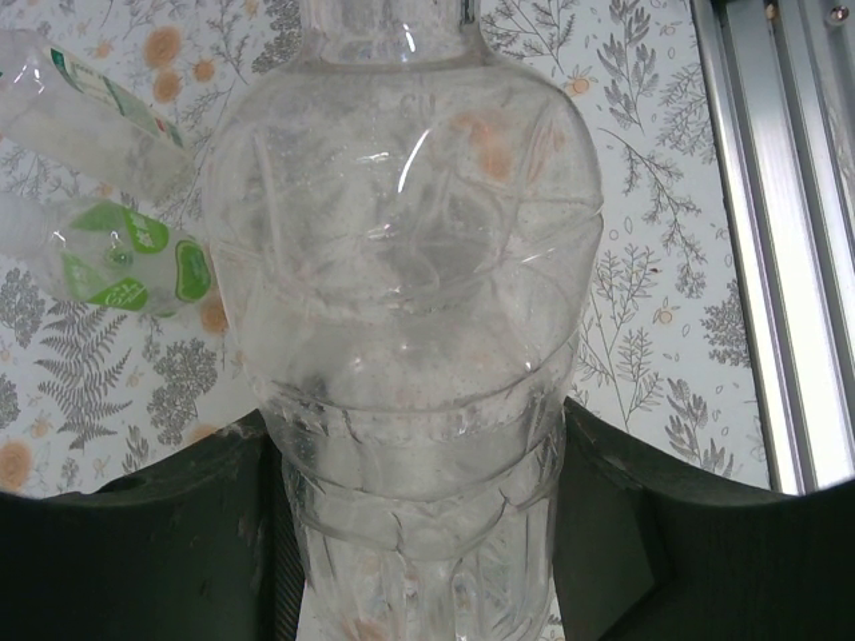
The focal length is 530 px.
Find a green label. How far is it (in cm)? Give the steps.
Position in the image: (194, 277)
Edge pixels: (193, 242), (194, 300)
Size in the image = sqrt((194 - 193)**2 + (300 - 242)**2) = 58 px
Real size ~ 4.3 cm
Depth = focal length * real size / size in the image = 530 * 4.3 / 58 = 39.3 cm
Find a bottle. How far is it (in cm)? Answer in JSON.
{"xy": [63, 112], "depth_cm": 33.0}
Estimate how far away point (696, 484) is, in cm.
7.5
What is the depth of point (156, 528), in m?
0.060
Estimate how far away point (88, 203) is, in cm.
31.3
